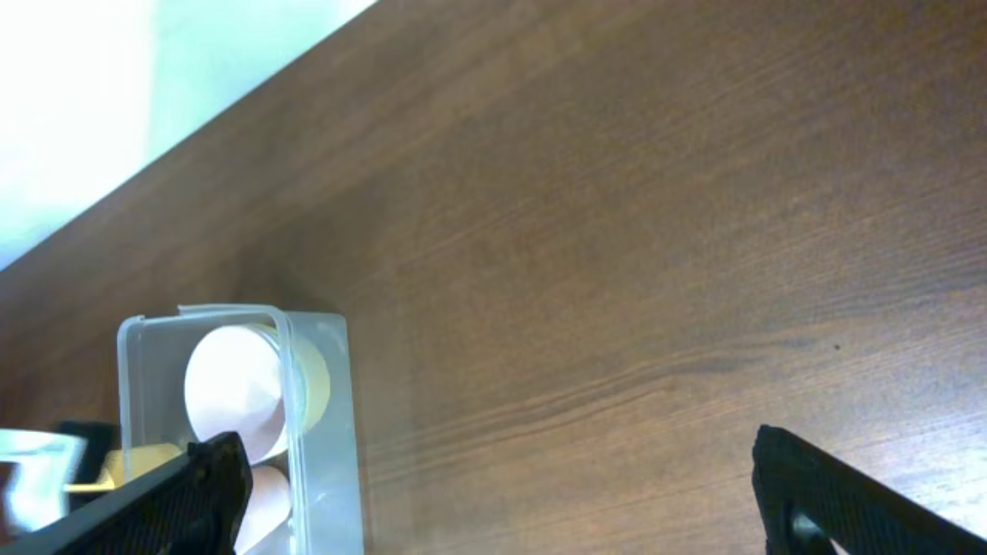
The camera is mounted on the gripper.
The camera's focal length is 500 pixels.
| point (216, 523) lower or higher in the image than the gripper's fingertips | Lower |
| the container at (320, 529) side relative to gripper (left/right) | Left |
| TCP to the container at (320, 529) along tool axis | 212 millimeters |
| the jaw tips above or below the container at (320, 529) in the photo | Above |
